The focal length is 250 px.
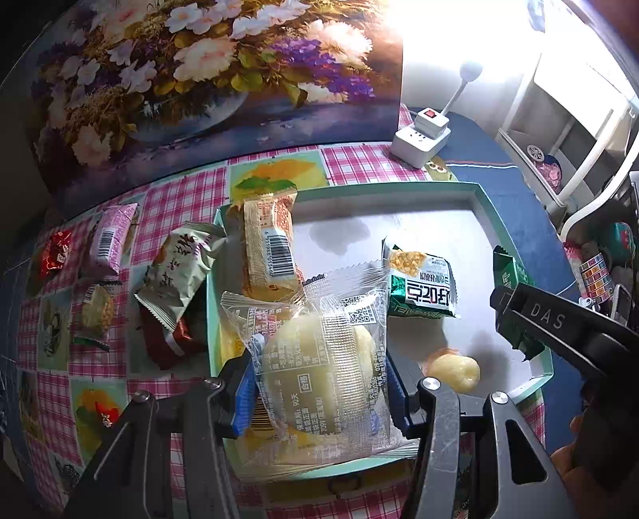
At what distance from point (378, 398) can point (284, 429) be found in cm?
3.9

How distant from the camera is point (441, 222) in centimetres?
23.8

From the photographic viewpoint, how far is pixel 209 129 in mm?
247

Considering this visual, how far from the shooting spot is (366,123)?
10.92 inches

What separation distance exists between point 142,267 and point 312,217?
0.636 feet

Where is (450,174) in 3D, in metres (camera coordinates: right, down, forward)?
(0.178, -0.135, 0.276)

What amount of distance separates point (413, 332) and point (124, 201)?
401mm

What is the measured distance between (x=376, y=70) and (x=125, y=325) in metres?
0.410

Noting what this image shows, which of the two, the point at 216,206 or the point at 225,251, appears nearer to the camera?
the point at 225,251

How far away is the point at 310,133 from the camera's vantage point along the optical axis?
0.280 meters

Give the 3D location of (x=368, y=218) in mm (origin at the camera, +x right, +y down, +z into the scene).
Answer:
(50, -56, 238)

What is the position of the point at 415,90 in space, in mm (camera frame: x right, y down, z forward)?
(178, -339, 333)

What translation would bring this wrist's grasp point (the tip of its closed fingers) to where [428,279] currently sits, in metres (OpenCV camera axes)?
(0.088, -0.031, 0.051)

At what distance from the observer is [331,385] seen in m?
0.084

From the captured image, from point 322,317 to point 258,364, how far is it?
3.2 cm

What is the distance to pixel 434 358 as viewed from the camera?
180 millimetres

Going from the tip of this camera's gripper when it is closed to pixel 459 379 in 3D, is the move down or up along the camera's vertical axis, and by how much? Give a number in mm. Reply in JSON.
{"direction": "down", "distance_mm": 39}

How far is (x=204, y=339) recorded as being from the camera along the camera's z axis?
0.612 feet

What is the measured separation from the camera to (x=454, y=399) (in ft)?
0.211

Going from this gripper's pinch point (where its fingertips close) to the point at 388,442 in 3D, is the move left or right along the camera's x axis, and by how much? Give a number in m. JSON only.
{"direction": "right", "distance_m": 0.029}

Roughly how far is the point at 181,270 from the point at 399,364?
16.1cm

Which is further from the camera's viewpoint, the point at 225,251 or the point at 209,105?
the point at 209,105

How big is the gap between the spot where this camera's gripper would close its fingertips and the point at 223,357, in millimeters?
85

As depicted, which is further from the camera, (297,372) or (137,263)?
(137,263)

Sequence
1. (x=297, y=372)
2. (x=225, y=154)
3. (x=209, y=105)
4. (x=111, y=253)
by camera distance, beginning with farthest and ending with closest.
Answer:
(x=225, y=154) > (x=209, y=105) > (x=111, y=253) > (x=297, y=372)

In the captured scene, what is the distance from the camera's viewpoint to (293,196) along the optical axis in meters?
0.212

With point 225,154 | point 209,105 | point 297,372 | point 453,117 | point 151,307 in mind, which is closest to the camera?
point 297,372
